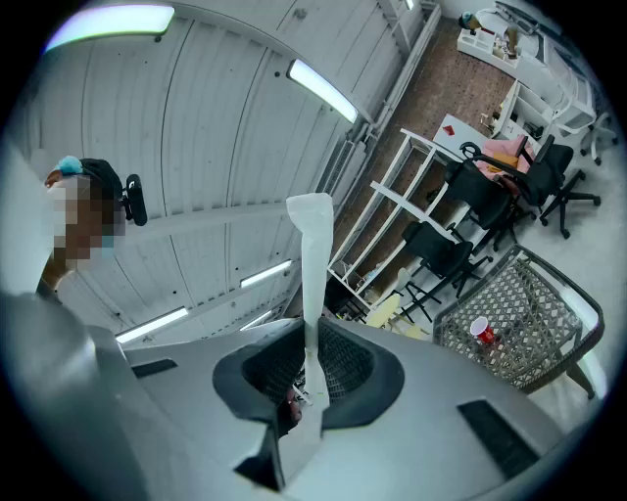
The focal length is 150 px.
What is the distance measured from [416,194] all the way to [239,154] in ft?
9.202

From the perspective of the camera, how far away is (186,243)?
1.540 meters

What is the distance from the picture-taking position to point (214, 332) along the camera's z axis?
3.464m

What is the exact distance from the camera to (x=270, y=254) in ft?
10.198

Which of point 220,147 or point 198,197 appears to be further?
point 198,197

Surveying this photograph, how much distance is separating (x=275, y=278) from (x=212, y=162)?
3016 millimetres

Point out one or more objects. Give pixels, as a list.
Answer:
- straw (312, 263)

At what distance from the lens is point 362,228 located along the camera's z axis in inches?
121.25

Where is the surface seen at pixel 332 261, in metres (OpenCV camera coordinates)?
(0.414, 0.321, 3.136)

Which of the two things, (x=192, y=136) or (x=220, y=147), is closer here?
(x=192, y=136)

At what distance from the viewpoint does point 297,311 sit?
221.76 inches

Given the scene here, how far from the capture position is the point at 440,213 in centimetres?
208.2

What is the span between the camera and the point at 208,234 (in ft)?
5.635

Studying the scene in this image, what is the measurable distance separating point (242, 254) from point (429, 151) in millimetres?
3607

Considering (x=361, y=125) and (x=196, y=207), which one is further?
(x=361, y=125)

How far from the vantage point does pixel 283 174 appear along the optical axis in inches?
78.29

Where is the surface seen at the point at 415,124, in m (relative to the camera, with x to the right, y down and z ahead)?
(1.825, -2.175, 1.869)

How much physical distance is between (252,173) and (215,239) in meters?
1.028
